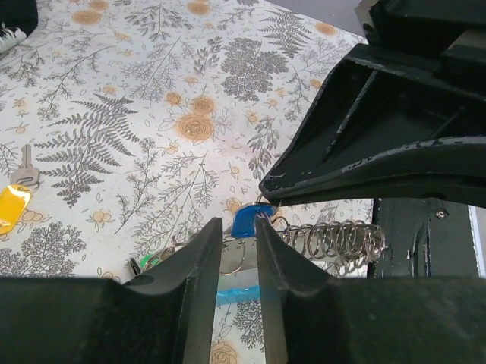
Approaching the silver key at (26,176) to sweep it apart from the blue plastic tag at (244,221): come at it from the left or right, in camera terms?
right

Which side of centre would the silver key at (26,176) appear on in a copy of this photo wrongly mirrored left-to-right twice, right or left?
left

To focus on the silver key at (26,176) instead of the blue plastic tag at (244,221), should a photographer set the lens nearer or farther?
farther

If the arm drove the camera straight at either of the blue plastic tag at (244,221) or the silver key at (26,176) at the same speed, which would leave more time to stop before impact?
the silver key

